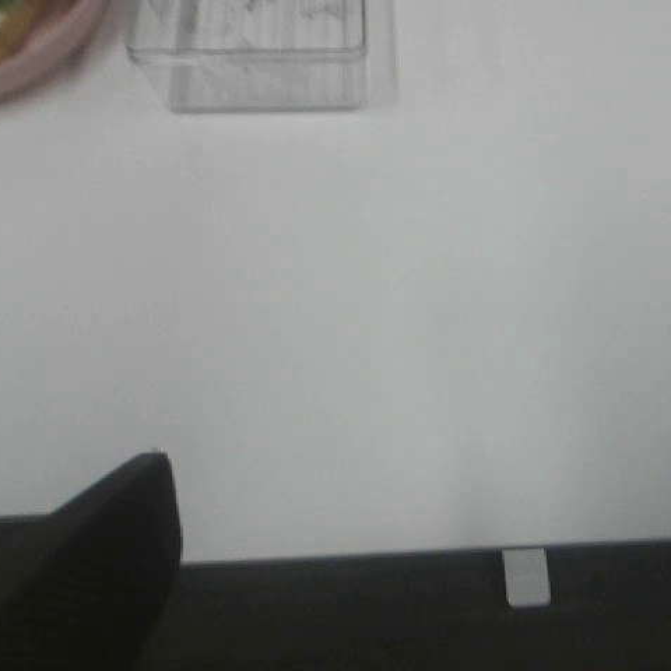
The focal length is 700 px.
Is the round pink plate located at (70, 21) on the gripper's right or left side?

Left

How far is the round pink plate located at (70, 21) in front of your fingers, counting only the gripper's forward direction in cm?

34.9 cm

